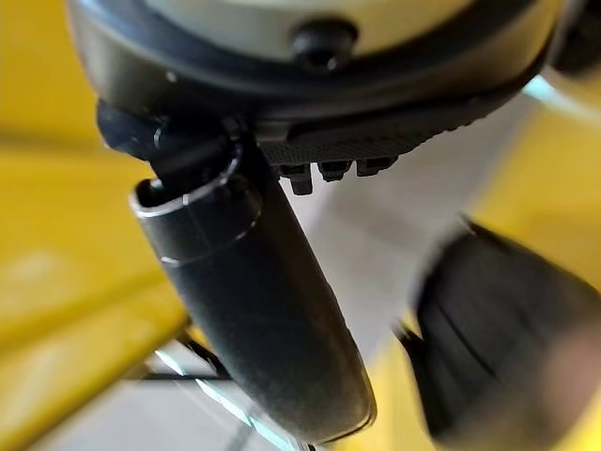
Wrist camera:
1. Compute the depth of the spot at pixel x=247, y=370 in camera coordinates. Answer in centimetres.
6.9
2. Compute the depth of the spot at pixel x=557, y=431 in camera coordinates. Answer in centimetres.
15.1
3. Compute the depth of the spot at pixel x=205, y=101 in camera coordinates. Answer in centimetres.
4.8
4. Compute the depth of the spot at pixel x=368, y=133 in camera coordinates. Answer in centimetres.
6.1
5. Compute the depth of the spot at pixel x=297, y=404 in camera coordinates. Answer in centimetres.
7.5
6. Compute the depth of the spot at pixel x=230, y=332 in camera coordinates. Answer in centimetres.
6.4
